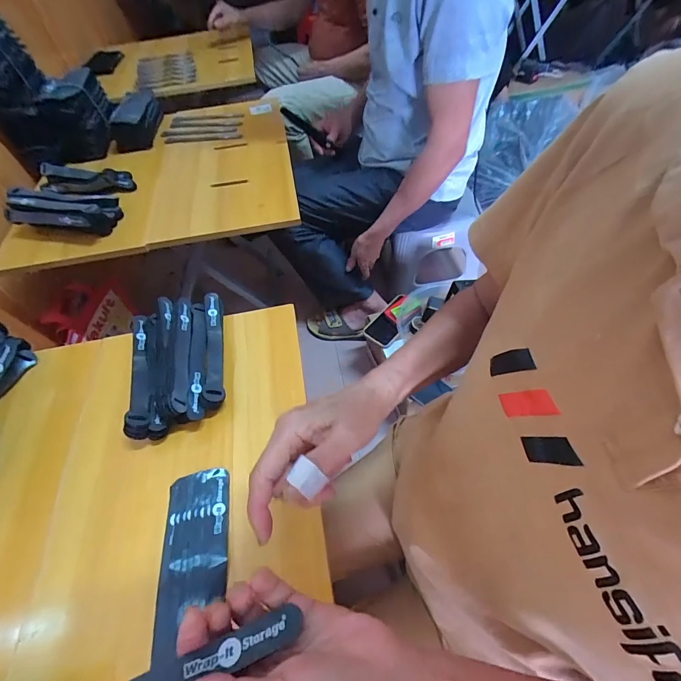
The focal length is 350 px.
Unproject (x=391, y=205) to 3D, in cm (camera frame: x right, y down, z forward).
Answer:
(11.3, -30.0, 78.2)

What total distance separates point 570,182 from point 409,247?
0.785 meters

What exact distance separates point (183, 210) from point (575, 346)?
1.130m

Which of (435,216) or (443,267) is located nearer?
(435,216)

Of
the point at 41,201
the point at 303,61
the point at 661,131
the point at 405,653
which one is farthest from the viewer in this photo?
the point at 303,61

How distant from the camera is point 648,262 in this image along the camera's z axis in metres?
0.161

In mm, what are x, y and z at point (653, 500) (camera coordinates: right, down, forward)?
(133, 68, 150)

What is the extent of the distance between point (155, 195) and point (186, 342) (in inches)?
29.04

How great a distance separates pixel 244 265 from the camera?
1.231 metres

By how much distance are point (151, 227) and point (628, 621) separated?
1264 millimetres

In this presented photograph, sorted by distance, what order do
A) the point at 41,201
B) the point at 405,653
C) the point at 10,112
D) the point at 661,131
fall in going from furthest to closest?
the point at 10,112, the point at 41,201, the point at 405,653, the point at 661,131

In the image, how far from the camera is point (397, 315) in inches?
35.26

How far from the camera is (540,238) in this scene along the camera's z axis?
0.236 metres

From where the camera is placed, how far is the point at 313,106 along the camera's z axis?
3.915ft

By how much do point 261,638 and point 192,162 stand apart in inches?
40.67

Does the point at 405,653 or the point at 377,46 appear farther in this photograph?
the point at 377,46

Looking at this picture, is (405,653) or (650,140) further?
(405,653)

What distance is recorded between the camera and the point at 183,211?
1068 millimetres

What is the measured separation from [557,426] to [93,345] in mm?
617

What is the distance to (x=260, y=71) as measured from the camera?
144.5 cm

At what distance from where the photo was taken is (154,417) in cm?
42.9

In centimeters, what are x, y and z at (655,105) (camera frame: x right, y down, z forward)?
(15.4, -11.5, 17.3)

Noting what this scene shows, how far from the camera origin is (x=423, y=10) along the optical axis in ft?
1.962
